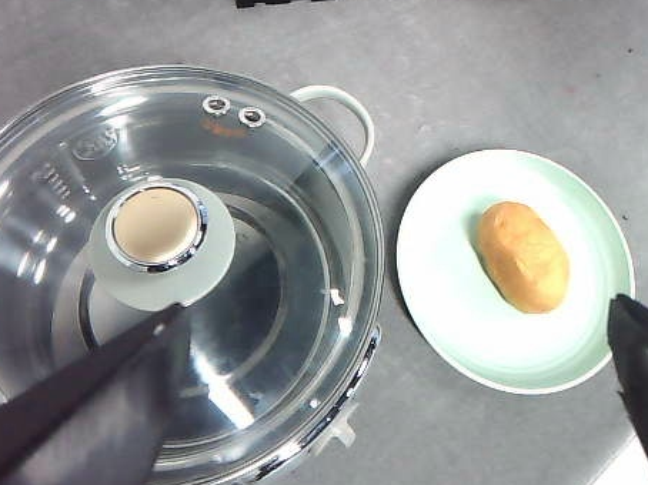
Prompt: Is the gripper opening of 10 centimeters wide enough to fit around the potato?
Response: yes

Prompt: The green plate @ (515, 353) remains still. In the picture, must the potato travel down or up to get to it?
Response: down

